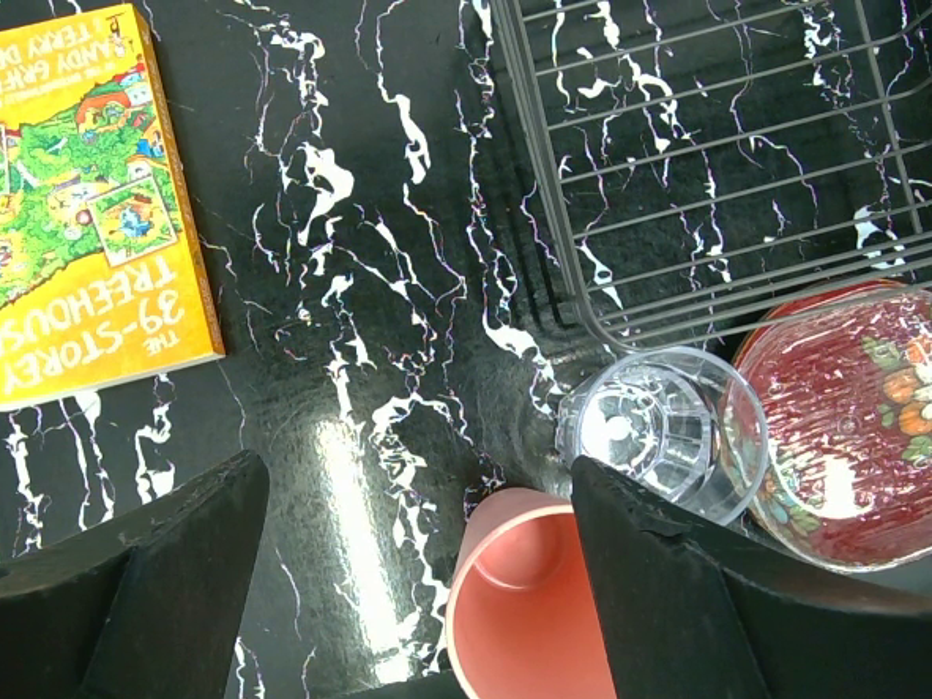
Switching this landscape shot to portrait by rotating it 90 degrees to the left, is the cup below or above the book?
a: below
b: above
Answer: b
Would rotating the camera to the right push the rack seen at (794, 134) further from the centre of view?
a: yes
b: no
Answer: b
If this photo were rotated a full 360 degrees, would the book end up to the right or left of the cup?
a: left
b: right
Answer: a
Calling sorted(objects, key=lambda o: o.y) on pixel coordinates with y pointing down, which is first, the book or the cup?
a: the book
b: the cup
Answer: a
